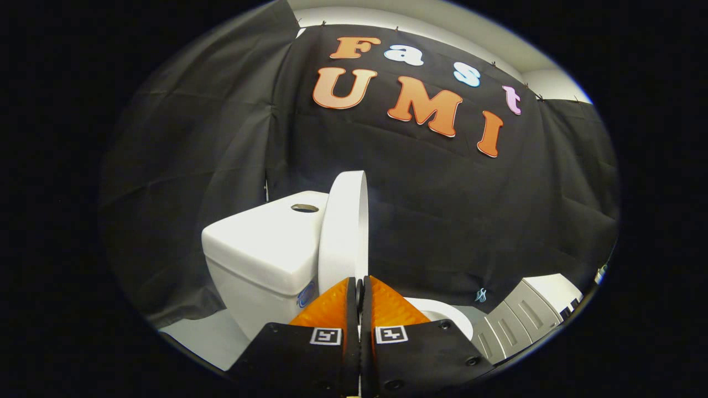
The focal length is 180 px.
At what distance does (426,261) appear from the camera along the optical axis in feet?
3.520

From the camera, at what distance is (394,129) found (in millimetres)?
889

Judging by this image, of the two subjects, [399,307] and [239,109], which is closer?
[399,307]

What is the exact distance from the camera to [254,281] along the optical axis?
0.505 ft

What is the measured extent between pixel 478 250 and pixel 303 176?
1287mm

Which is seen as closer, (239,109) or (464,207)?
(239,109)

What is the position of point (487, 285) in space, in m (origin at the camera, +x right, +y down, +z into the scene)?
(1.086, 0.771, 1.111)

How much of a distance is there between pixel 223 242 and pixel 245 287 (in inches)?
2.54

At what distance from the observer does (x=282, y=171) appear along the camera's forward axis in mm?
1051

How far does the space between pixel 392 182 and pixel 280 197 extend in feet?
2.324

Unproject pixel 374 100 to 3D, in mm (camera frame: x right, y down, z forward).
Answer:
(84, -684, 852)

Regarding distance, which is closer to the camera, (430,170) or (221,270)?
(221,270)

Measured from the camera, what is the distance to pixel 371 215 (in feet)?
3.361

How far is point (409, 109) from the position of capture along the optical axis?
850mm

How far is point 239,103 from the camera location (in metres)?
0.648

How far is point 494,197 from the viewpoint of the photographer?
939 mm

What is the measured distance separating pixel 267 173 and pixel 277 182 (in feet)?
0.318
